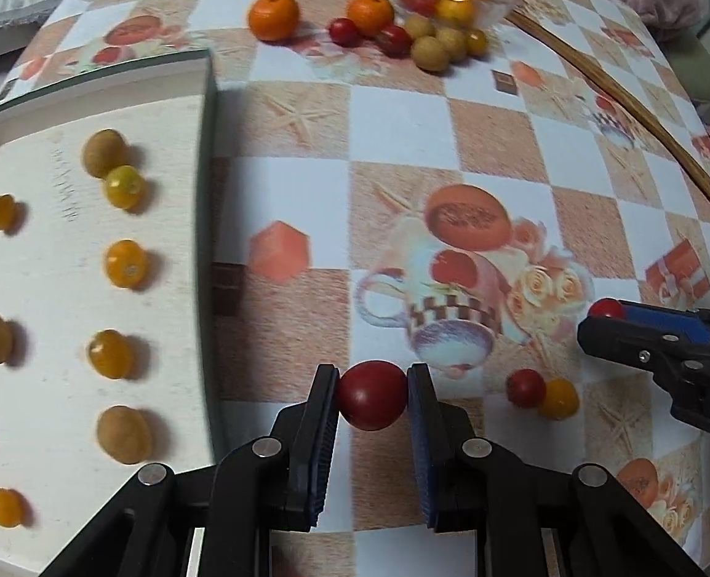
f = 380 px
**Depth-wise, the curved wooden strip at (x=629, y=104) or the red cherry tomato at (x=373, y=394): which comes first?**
red cherry tomato

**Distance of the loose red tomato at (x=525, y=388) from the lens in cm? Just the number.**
16.4

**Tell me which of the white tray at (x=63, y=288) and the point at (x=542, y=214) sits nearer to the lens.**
white tray at (x=63, y=288)

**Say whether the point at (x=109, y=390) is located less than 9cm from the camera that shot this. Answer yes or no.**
no

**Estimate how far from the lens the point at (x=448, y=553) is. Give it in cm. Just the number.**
15.0

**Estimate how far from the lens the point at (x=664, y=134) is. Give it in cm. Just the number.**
25.8

